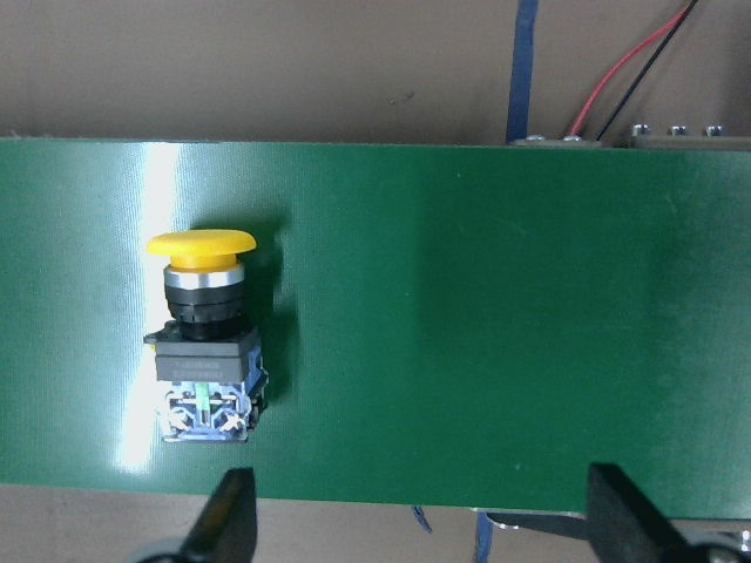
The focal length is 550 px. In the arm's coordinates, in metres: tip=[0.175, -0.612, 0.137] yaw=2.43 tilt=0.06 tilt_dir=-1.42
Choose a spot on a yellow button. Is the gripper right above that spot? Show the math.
Yellow button: pixel (202, 249)
Going straight down, the gripper lands at: (413, 407)
Gap right in the image ≈ -0.074 m
Gap up in the image ≈ 0.068 m
Image right, in the arm's axes = (cos(yaw), sin(yaw)) = (cos(2.43), sin(2.43)) = (-0.757, 0.653)
Image up, in the arm's axes = (-sin(yaw), cos(yaw)) = (-0.653, -0.757)
Move = gap right · image right + gap up · image up = -0.074 · (-0.757, 0.653) + 0.068 · (-0.653, -0.757) = (0.012, -0.100) m
Target = tip + move = (0.175, -0.612) + (0.012, -0.100) = (0.187, -0.712) m
Distance to move = √(0.012² + (-0.100)²) = 0.101 m
Lined up (within 0.02 m)? 0.101 ≥ 0.02, so no
